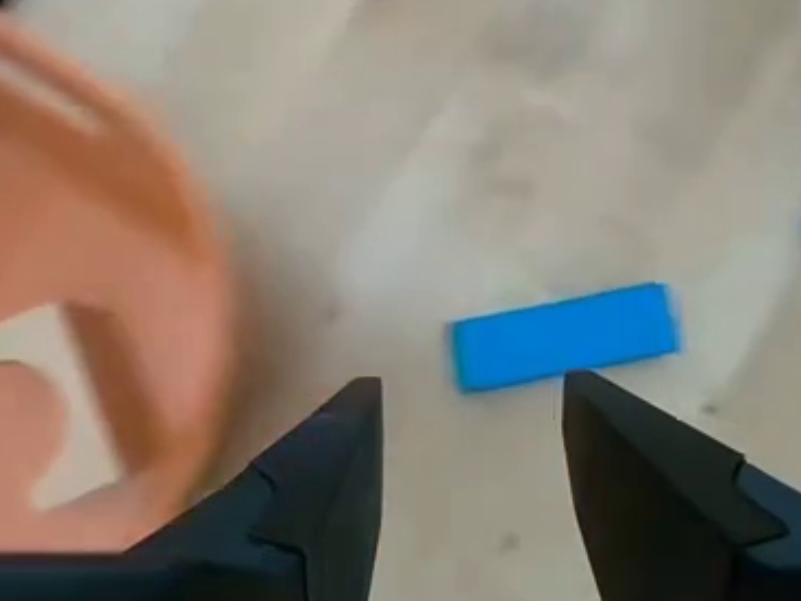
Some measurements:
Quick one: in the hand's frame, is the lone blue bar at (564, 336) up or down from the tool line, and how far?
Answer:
down by 3.8 centimeters
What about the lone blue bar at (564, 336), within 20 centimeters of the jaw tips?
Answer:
yes
